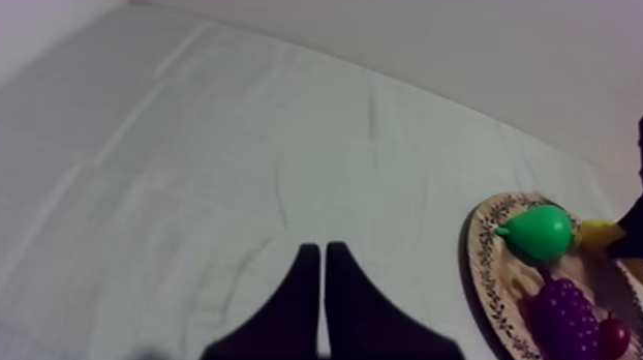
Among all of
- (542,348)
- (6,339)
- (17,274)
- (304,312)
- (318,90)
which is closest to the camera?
(304,312)

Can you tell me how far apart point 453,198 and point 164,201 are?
32.6 cm

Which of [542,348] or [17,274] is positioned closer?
[17,274]

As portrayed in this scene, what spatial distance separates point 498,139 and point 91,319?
0.620 meters

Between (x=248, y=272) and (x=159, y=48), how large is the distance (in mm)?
386

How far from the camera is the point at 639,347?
0.339 meters

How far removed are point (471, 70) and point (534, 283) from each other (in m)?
0.391

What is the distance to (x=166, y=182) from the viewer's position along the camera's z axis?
1.211 feet

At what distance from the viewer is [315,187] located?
1.362ft

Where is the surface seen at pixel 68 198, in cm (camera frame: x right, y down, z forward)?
(-23.9, 1.7, 32.4)

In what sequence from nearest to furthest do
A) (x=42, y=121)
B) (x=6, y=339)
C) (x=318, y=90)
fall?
(x=6, y=339) < (x=42, y=121) < (x=318, y=90)

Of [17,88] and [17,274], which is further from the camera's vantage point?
[17,88]

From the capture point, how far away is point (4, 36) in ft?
1.210

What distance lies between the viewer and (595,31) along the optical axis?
20.84 inches

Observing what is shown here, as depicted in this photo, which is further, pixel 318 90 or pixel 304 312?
pixel 318 90

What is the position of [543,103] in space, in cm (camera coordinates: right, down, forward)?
(40.6, -14.0, 64.3)

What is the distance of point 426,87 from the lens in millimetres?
658

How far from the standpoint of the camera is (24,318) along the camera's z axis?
0.239 m

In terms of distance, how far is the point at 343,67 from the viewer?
2.052 feet

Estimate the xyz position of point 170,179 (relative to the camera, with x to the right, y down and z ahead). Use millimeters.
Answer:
(-148, -1, 372)

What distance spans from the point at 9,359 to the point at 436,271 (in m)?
0.389

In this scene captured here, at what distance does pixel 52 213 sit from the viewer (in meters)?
0.307

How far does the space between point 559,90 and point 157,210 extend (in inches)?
26.46
